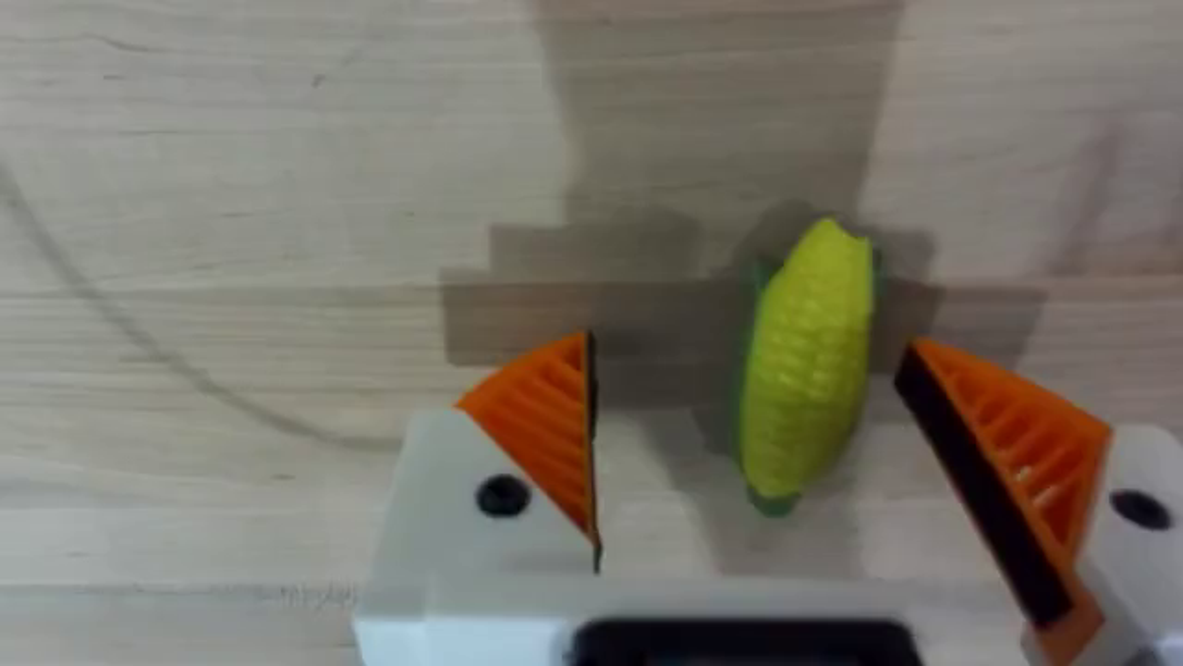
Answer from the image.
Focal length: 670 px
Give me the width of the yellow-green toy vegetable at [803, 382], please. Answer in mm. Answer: The yellow-green toy vegetable at [803, 382]: about 32 millimetres.
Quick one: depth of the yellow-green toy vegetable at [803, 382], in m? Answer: Its depth is about 0.182 metres.
